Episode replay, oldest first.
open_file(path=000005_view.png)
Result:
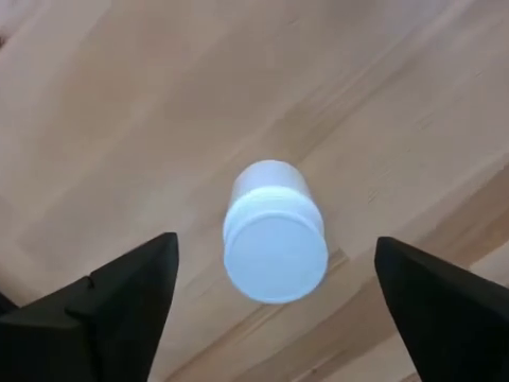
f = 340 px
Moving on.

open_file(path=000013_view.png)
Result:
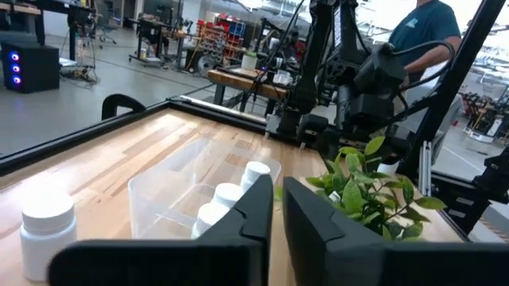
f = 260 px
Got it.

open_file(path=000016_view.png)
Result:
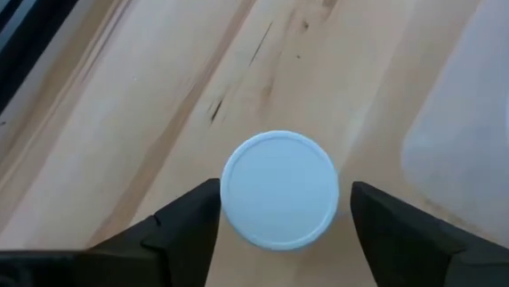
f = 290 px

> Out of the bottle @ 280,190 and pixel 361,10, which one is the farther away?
pixel 361,10
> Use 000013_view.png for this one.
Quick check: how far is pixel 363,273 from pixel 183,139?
578 mm
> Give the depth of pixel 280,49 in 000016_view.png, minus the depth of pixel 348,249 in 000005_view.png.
-25 mm
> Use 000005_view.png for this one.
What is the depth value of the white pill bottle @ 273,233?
115 mm
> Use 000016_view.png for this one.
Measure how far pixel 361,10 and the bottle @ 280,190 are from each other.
141 mm
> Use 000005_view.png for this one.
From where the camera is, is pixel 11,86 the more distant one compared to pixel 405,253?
yes
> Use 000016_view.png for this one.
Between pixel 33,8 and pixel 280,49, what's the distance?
137 mm
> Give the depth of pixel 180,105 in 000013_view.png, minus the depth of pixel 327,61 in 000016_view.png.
624 mm
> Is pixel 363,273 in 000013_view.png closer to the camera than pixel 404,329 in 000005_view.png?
yes
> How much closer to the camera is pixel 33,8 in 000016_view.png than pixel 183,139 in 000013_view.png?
433 mm
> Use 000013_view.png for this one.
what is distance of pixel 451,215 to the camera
752 mm
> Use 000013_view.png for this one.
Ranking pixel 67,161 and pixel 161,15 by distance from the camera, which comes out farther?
pixel 161,15
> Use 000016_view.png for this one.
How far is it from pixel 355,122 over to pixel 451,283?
110 mm
